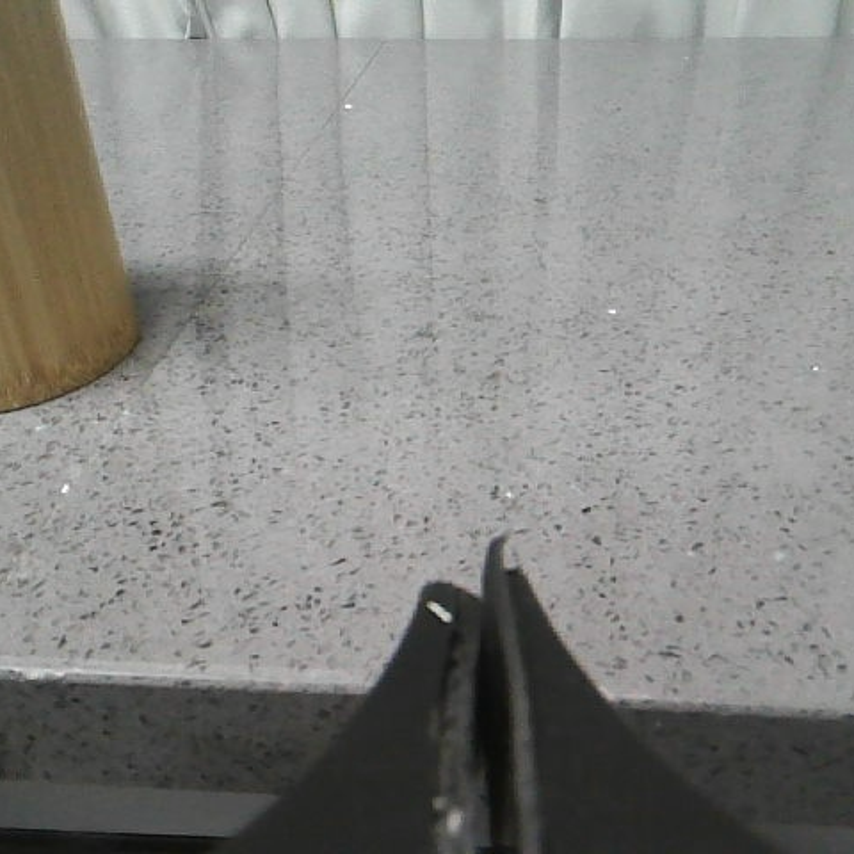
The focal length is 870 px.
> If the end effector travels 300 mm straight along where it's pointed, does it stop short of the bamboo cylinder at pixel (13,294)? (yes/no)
no
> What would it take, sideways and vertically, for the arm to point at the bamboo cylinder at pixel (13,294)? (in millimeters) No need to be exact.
128 to the left and 14 up
